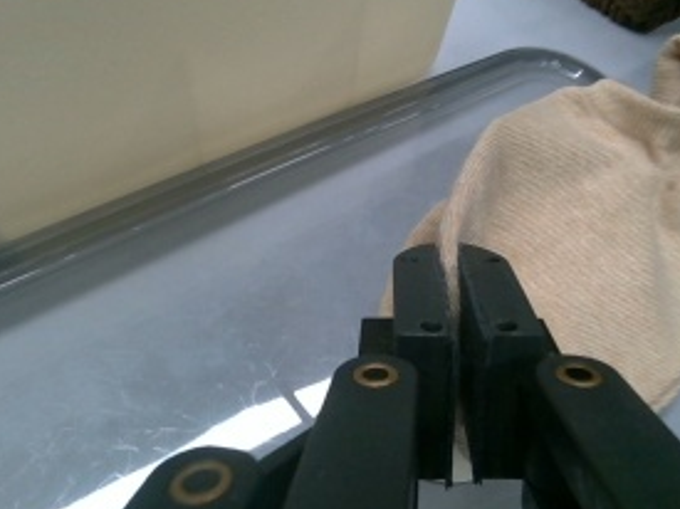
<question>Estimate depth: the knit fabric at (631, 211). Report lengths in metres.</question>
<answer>roughly 0.134 metres</answer>
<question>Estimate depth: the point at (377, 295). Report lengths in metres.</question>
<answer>roughly 0.157 metres</answer>
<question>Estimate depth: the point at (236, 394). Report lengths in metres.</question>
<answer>roughly 0.139 metres</answer>
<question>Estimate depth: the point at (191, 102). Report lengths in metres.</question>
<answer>roughly 0.152 metres</answer>
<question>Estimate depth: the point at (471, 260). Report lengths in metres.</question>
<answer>roughly 0.099 metres</answer>
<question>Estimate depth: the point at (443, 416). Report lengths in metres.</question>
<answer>roughly 0.079 metres</answer>
